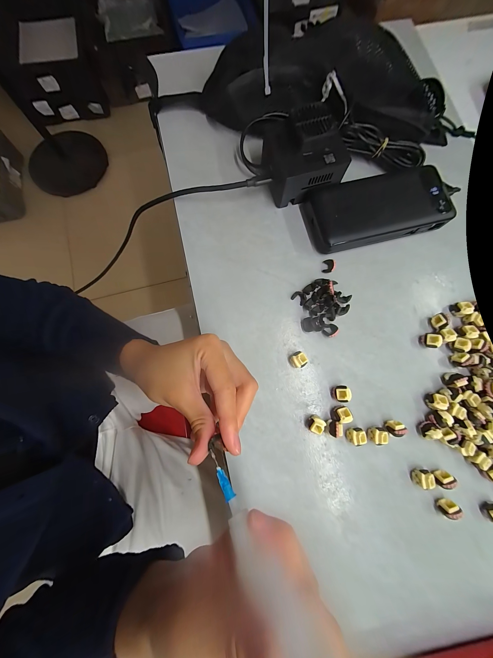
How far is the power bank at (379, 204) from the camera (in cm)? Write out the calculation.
Edges: (304, 225), (459, 189)
True size ≈ 18.6 cm
Size in the image = √((459 − 304)² + (225 − 189)²) = 159 px
Focal length ≈ 220 px
Depth = focal length × true size / size in the image = 220 × 18.6 / 159 = 25.7 cm
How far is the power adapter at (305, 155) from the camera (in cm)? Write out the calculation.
Edges: (262, 168), (339, 133)
True size ≈ 9.4 cm
Size in the image = √((339 − 262)² + (168 − 133)²) = 85 px
Depth = focal length × true size / size in the image = 220 × 9.4 / 85 = 24.3 cm
